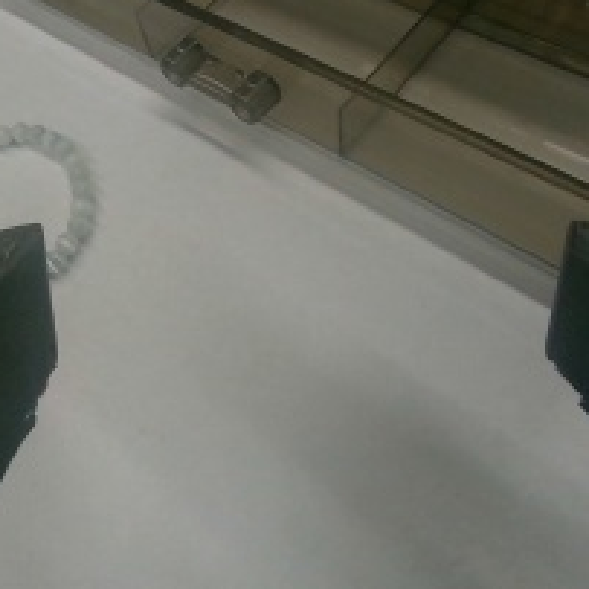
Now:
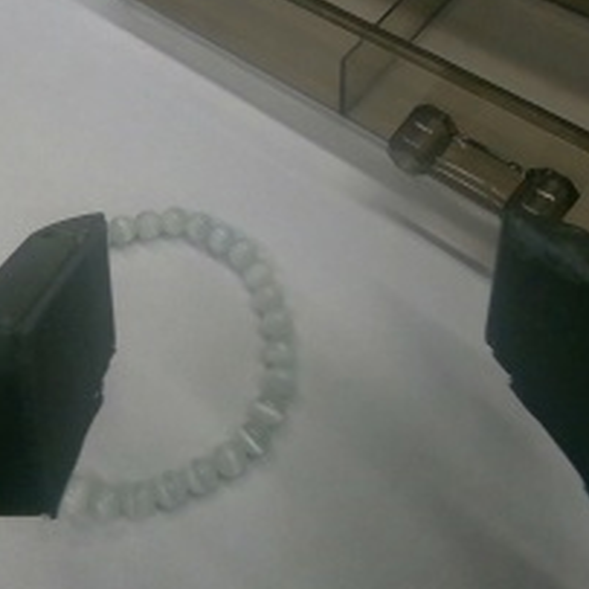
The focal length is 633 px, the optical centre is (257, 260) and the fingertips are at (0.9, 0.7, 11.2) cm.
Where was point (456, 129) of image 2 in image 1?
[206, 51]
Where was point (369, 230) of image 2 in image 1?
[158, 132]
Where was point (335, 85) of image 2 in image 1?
[140, 35]
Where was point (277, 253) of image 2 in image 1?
[89, 149]
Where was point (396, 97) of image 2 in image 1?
[170, 34]
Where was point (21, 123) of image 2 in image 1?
out of view
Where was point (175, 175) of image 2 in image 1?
[27, 104]
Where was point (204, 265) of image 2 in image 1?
[38, 160]
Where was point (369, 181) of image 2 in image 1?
[164, 100]
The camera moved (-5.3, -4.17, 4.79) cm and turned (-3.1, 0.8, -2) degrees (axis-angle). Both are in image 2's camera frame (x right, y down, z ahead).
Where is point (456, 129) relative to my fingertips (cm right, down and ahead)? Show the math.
Same point in image 1: (206, 51)
Lens distortion: small
Without the rotation = (206, 51) rotated by (3.1, -0.8, 2) degrees = (204, 10)
Shift in x = 204 - 456 = -252 px
Pixels from centre = 204 - 257 = -53 px
Depth = (focal length * move right - pixels from centre * move ahead) / shift = (633 * (-5.3) - (-53) * 4.79) / (-252) = (-3354.9 - (-253.87)) / (-252) = -3101.03 / (-252) = 12.3 cm
Right of the camera = (x - centre x) * depth / focal length = (456 - 257) * 12.3 / 633 = 3.9 cm
Down from the camera = (y - centre y) * depth / focal length = (129 - 260) * 12.3 / 633 = -2.5 cm
From the fingertips = (right, down, depth) - fingertips = (3.9, -2.5, 12.3) - (0.9, 0.7, 11.2) = (3.0, -3.2, 1.1) cm
If I closed now, would that point be between the fingertips? no
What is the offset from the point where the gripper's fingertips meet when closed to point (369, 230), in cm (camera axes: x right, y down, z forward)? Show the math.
Same point in image 1: (158, 132)
Lens distortion: small
Without the rotation = (158, 132) rotated by (3.1, -0.8, 2) degrees = (153, 92)
Shift in x = 153 - 369 = -216 px
Pixels from centre = 153 - 257 = -104 px
Depth = (focal length * move right - pixels from centre * move ahead) / shift = (633 * (-5.3) - (-104) * 4.79) / (-216) = (-3354.9 - (-498.16)) / (-216) = -2856.74 / (-216) = 13.2 cm
Right of the camera = (x - centre x) * depth / focal length = (369 - 257) * 13.2 / 633 = 2.3 cm
Down from the camera = (y - centre y) * depth / focal length = (230 - 260) * 13.2 / 633 = -0.6 cm
From the fingertips = (right, down, depth) - fingertips = (2.3, -0.6, 13.2) - (0.9, 0.7, 11.2) = (1.4, -1.3, 2.0) cm
If I closed now, would that point be between the fingertips? no
